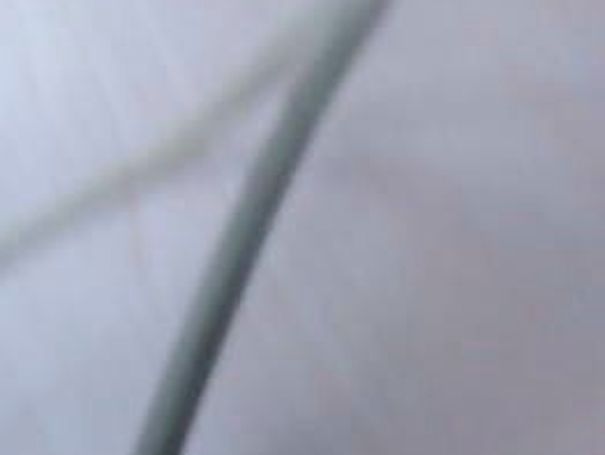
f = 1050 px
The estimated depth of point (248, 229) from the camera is 20.0 centimeters.
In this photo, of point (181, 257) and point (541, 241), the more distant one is point (181, 257).
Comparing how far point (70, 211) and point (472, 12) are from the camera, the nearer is point (472, 12).
